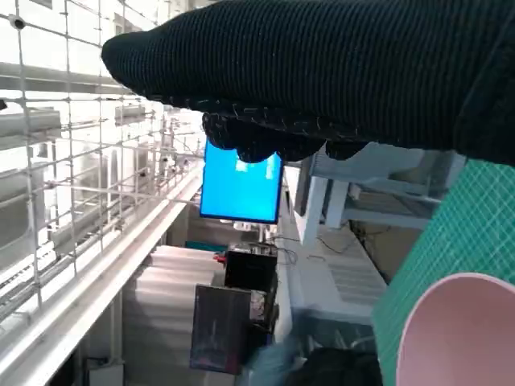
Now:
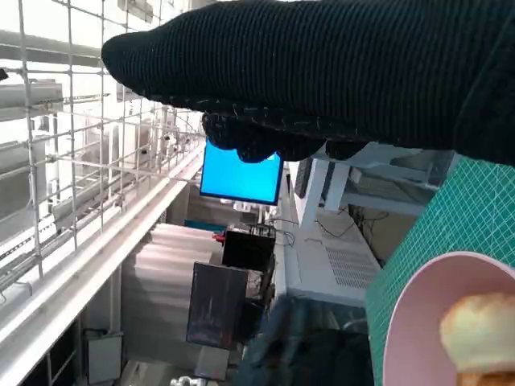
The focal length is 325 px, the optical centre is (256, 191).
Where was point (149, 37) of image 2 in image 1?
on the gripper
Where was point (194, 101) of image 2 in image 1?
on the gripper
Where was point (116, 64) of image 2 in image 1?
on the gripper
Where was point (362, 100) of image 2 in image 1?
on the gripper
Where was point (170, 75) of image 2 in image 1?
on the gripper
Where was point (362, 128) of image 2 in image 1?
on the gripper
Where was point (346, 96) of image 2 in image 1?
on the gripper
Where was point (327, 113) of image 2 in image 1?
on the gripper
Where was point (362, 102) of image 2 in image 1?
on the gripper
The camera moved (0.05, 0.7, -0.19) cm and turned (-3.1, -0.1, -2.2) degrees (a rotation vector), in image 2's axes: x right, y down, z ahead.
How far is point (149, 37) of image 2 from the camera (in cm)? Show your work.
Same point in image 1: it moves with the camera, so can't triangulate
Depth ≈ 7.7 cm
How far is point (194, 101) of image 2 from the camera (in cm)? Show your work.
Same point in image 1: it moves with the camera, so can't triangulate
Depth ≈ 7.8 cm
